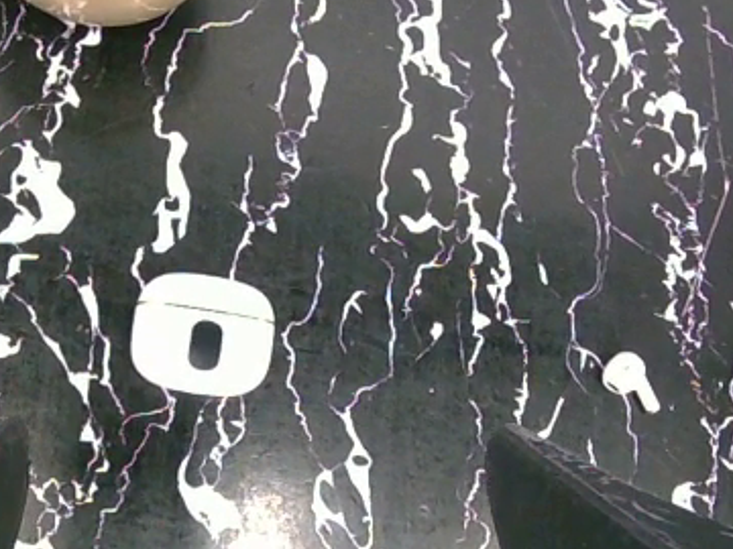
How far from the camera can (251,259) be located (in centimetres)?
32.9

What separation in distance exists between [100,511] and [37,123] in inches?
6.19

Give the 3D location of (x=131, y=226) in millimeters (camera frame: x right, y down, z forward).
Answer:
(-95, -19, 315)

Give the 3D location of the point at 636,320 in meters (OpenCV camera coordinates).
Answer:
(0.123, 0.022, 0.383)

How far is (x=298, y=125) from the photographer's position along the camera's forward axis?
35.0cm

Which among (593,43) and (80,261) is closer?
(80,261)

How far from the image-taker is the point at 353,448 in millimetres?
324

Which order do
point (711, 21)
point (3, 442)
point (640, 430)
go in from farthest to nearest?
1. point (711, 21)
2. point (640, 430)
3. point (3, 442)

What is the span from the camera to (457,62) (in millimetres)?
384

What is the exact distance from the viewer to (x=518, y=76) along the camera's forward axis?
0.393 meters

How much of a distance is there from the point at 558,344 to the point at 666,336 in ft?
0.186

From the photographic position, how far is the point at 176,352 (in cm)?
28.7

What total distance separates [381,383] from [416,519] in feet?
0.190

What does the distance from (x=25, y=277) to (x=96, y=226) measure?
0.035m

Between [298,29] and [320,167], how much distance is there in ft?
0.213

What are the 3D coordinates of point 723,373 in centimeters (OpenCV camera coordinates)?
(16.6, 4.7, 39.2)

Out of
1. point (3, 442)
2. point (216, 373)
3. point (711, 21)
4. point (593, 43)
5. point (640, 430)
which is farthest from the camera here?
point (711, 21)

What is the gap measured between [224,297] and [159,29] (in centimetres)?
12.6

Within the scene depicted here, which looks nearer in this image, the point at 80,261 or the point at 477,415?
the point at 80,261

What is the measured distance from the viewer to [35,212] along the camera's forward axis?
0.995ft

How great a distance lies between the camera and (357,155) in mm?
356

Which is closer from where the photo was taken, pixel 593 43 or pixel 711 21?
pixel 593 43

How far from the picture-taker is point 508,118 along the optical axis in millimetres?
386
